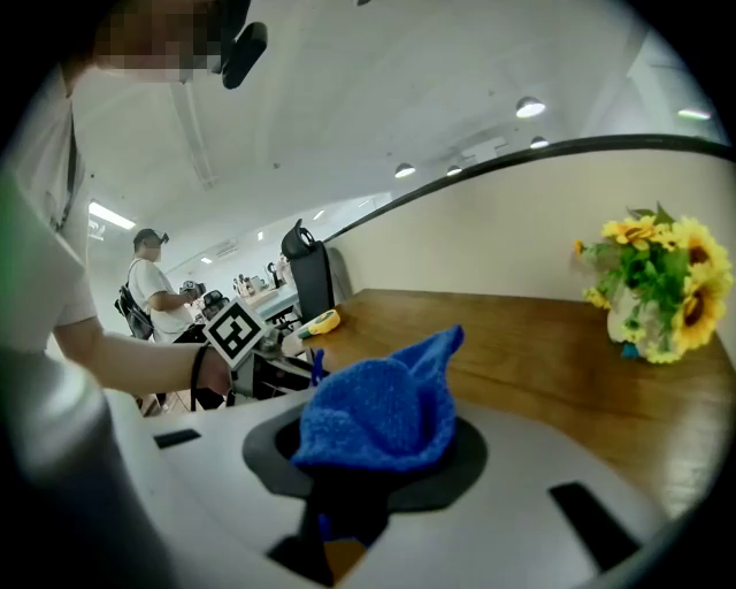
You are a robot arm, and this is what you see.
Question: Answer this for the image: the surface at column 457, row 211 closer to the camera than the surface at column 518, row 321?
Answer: Nope

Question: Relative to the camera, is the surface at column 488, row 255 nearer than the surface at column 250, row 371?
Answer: Nope

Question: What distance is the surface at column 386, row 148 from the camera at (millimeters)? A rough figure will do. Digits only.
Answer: 3630

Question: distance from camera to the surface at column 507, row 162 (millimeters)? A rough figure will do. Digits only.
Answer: 209

